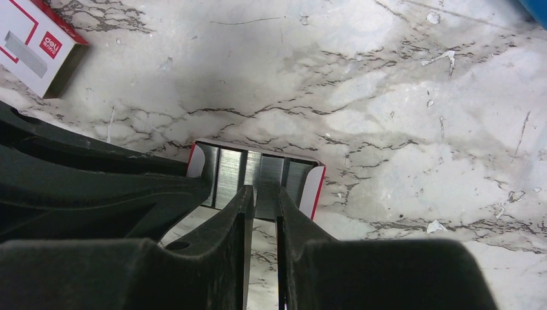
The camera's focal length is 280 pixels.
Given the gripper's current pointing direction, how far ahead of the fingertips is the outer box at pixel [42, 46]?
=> 5.5 centimetres.
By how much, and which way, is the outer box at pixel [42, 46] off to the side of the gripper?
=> Left 11.6 centimetres.
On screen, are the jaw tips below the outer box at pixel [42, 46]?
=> Yes.
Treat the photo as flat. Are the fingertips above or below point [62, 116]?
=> Below.
